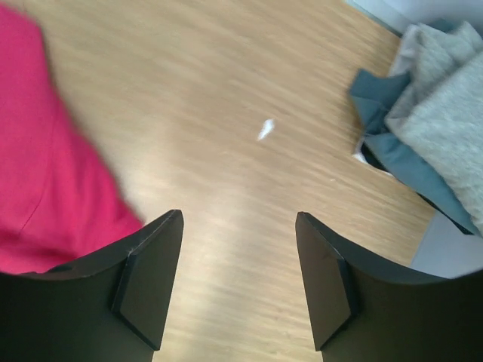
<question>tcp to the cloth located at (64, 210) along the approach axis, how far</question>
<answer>9.7 cm</answer>
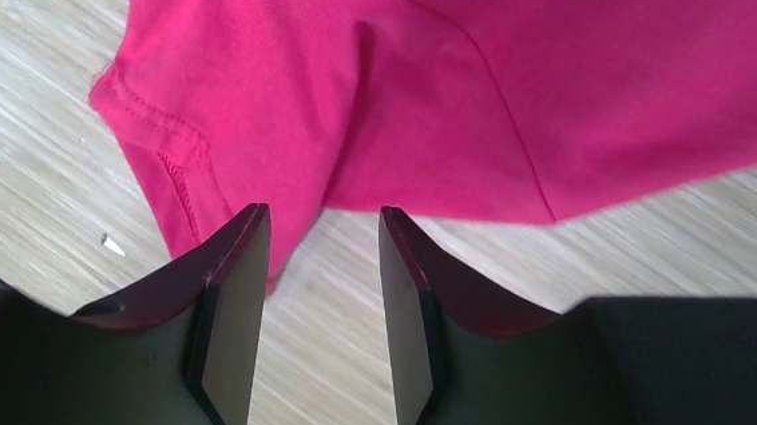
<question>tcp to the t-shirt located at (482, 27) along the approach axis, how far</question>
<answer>5.2 cm</answer>
